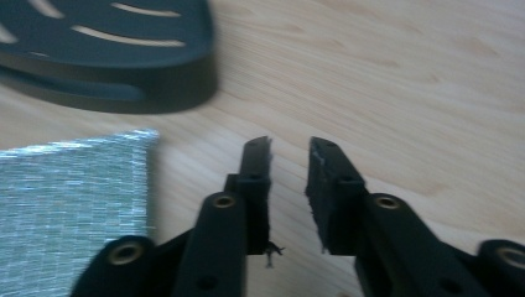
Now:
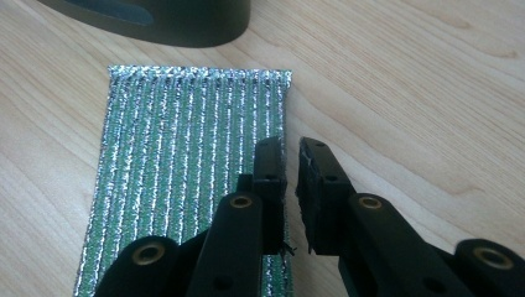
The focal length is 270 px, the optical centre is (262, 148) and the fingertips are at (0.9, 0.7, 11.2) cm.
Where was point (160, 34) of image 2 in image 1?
[146, 105]
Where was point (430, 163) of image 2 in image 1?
[398, 172]
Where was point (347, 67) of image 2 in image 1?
[311, 108]
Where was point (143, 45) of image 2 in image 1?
[130, 117]
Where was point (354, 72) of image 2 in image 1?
[318, 111]
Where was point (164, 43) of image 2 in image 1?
[150, 113]
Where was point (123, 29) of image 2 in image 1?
[111, 107]
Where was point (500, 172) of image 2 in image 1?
[458, 169]
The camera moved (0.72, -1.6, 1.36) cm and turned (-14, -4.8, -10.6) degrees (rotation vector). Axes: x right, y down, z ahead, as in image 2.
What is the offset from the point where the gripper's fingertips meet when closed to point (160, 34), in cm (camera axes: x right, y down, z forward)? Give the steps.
In image 1: (146, 105)
Lens distortion: small
With the camera's turn undone = (146, 105) rotated by (14, 4.8, 10.6) degrees = (180, 16)
Parallax in x = 180 − 160 = 20 px
Pixels from centre = 180 − 262 = -82 px
Depth = (focal length × move right − pixels from centre × move ahead) / parallax = (270 × 0.72 − (-82) × 1.36) / 20 = (194.4 − (-111.52)) / 20 = 305.92 / 20 = 15.3 cm
Right of the camera = (x − centre x) × depth / focal length = (160 − 262) × 15.3 / 270 = -5.8 cm
Down from the camera = (y − centre y) × depth / focal length = (34 − 148) × 15.3 / 270 = -6.5 cm
Offset = (right, down, depth) − fingertips = (-5.8, -6.5, 15.3) − (0.9, 0.7, 11.2) = (-6.7, -7.2, 4.1) cm
Would closing now pinch that exact spot? no
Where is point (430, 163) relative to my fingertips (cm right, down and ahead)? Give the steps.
In image 1: (398, 172)
Lens distortion: small
With the camera's turn undone = (398, 172) rotated by (14, 4.8, 10.6) degrees = (426, 134)
Parallax in y = 134 − 163 = -29 px
Pixels from centre = 134 − 148 = -14 px
Depth = (focal length × move down − pixels from centre × move ahead) / parallax = (270 × (-1.6) − (-14) × 1.36) / (-29) = (-432 − (-19.04)) / (-29) = -412.96 / (-29) = 14.2 cm
Right of the camera = (x − centre x) × depth / focal length = (430 − 262) × 14.2 / 270 = 8.8 cm
Down from the camera = (y − centre y) × depth / focal length = (163 − 148) × 14.2 / 270 = 0.8 cm
Offset = (right, down, depth) − fingertips = (8.8, 0.8, 14.2) − (0.9, 0.7, 11.2) = (7.9, 0.1, 3.0) cm
Would closing now pinch that exact spot? no
